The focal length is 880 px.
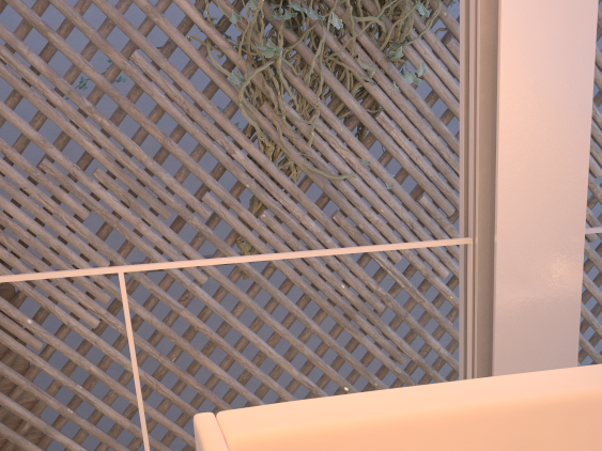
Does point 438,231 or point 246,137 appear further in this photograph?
point 438,231

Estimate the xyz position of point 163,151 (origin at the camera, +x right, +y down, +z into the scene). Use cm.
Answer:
(-41, -20, 288)

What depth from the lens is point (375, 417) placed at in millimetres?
1009

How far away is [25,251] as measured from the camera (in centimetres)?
271

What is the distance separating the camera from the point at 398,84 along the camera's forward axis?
3035 millimetres

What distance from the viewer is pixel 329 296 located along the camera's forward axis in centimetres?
301

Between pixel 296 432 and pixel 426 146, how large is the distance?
2173mm

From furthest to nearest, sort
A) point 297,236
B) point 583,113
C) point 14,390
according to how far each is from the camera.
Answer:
1. point 297,236
2. point 14,390
3. point 583,113

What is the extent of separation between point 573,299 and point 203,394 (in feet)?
5.56

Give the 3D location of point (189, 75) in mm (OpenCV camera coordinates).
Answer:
(-322, -407, 2892)

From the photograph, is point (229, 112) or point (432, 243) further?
point (229, 112)

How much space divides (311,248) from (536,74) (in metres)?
1.64

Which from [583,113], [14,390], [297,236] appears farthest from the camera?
[297,236]

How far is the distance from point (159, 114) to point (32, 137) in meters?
0.38

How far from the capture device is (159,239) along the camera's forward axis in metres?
2.82

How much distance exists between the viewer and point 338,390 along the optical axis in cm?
311

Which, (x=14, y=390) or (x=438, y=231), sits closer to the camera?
(x=14, y=390)

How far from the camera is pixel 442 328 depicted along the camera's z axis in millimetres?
3207

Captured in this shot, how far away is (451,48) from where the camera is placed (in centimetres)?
308

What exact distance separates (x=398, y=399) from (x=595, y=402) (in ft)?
0.79

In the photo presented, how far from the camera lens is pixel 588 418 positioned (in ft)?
3.43

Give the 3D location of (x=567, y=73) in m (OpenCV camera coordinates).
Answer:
(0.39, -0.21, 1.41)

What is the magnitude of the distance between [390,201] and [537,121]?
5.40 feet
